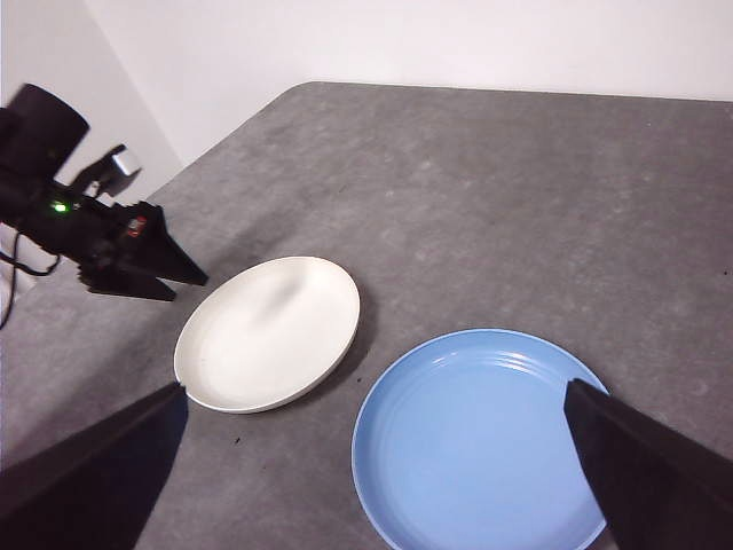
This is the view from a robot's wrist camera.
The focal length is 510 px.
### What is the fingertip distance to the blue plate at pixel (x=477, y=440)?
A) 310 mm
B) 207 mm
A) 310 mm

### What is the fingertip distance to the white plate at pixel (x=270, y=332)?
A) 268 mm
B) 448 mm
B) 448 mm

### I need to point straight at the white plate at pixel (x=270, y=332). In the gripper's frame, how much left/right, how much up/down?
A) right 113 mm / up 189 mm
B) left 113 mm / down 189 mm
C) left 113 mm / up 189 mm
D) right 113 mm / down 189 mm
B) left 113 mm / down 189 mm

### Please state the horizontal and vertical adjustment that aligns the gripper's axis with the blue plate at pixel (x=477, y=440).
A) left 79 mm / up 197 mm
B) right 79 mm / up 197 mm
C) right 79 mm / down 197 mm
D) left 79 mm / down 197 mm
C) right 79 mm / down 197 mm

